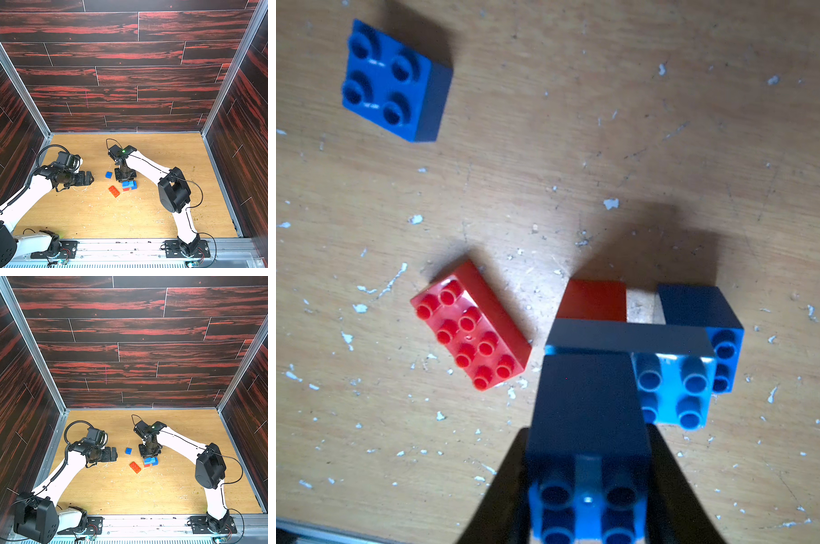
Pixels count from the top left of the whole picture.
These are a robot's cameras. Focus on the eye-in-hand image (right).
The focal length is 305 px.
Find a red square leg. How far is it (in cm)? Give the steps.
Position in the image: (593, 302)
Endpoints: (562, 298), (626, 301)
Apparent span = √((626 - 562)² + (301 - 298)²) = 64 px
Actual span ≈ 3.1 cm
Depth = focal length × actual span / apparent span = 305 × 3.1 / 64 = 14.8 cm
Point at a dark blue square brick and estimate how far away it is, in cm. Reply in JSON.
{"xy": [586, 404], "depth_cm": 8.3}
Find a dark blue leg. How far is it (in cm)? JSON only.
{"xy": [697, 307], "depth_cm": 14.3}
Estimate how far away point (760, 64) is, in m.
0.127
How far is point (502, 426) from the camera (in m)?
0.212
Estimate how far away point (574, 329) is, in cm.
11.7
